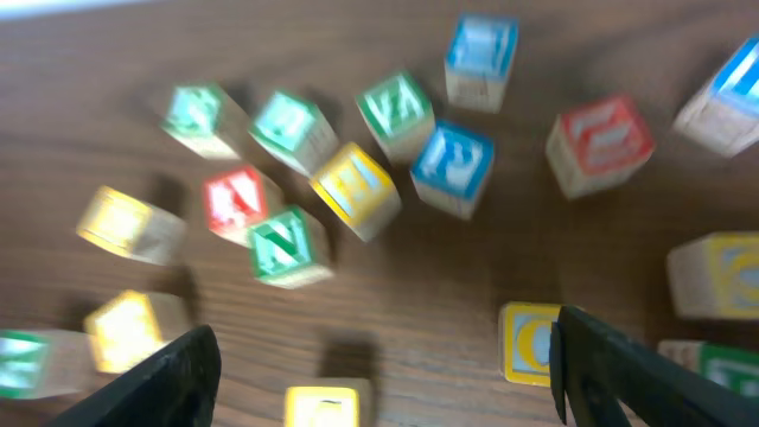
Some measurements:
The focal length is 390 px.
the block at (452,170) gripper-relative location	right 0.035 m, up 0.015 m, forward 0.098 m
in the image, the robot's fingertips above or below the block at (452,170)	below
